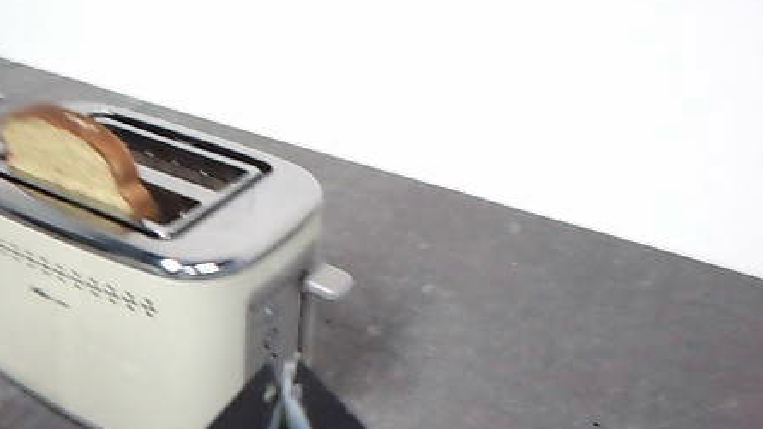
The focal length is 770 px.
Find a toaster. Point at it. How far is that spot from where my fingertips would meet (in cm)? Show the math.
Where the fingertips would meet: at (290, 418), depth ≈ 12.3 cm
Toaster: at (136, 321), depth ≈ 45.2 cm
Forward = object depth − fingertip depth = 45.2 − 12.3 = 32.9 cm
Right of the fingertips ≈ -8.8 cm
Down from the fingertips ≈ 2.3 cm
Straight-line distance = √(forward² + right² + down²) = √(32.9² + (-8.8)² + 2.3²) = 34.1 cm
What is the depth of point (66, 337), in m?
0.497
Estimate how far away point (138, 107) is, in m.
1.033
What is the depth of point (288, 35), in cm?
89.4
